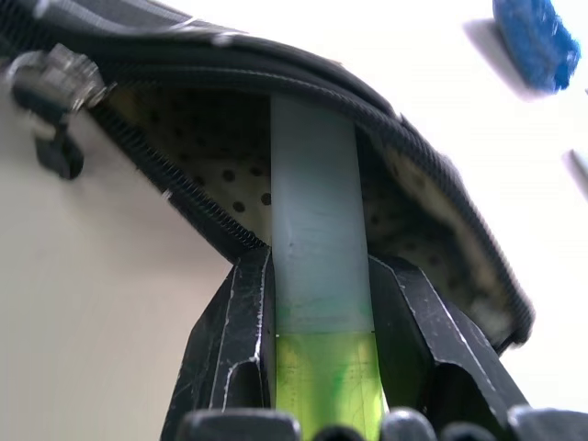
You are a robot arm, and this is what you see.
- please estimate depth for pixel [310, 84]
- 7.4 cm
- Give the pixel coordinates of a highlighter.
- [316, 267]
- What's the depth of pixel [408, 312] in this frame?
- 6.7 cm
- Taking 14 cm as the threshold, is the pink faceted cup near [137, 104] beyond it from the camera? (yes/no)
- Pink faceted cup not visible
